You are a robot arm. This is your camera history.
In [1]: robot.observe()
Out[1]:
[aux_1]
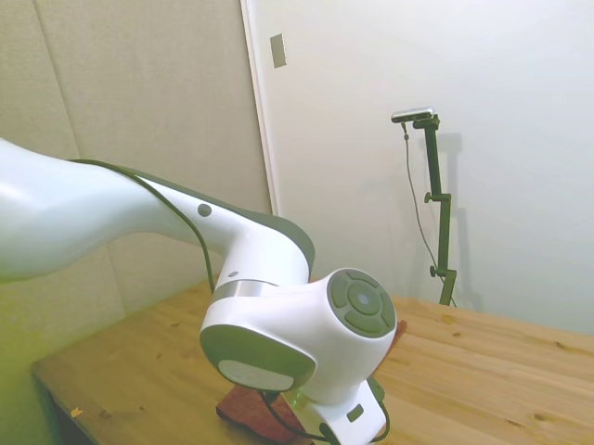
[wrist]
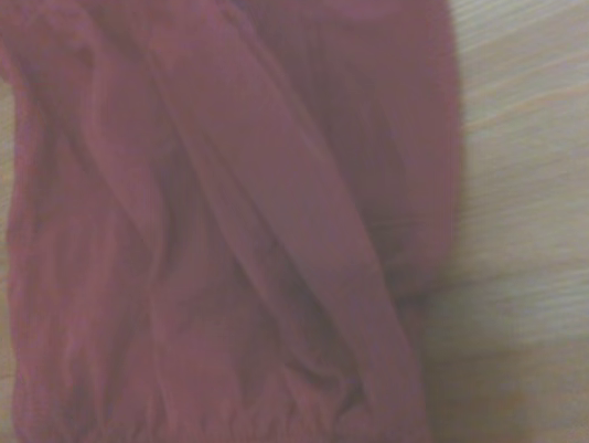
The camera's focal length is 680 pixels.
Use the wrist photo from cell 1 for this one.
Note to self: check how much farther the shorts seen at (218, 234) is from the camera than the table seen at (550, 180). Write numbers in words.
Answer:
five centimetres
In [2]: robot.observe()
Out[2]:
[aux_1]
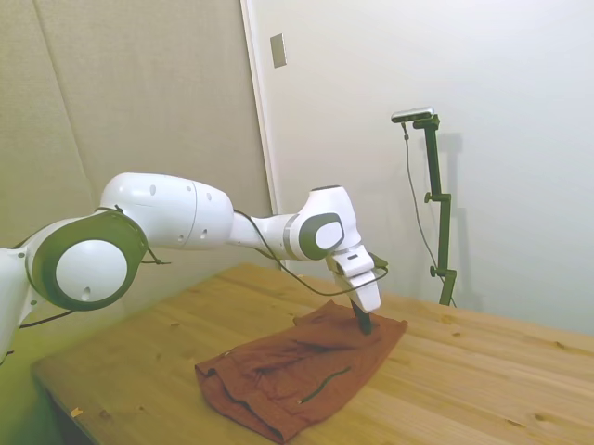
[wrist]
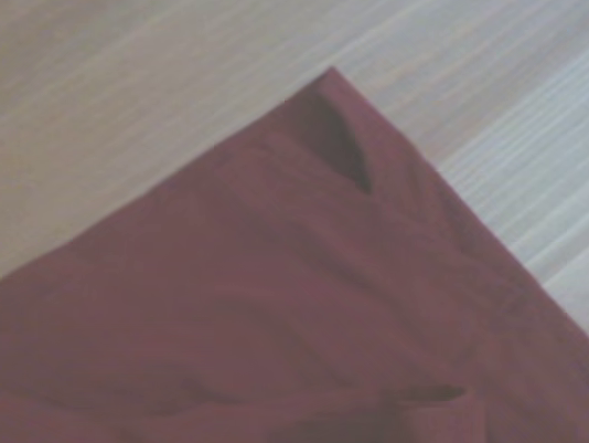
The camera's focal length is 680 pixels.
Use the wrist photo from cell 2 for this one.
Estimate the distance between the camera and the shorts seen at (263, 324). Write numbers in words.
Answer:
eighteen centimetres
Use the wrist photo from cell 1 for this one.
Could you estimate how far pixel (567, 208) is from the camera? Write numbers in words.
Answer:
twenty centimetres
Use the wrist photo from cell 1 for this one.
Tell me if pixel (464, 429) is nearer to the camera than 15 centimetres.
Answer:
no
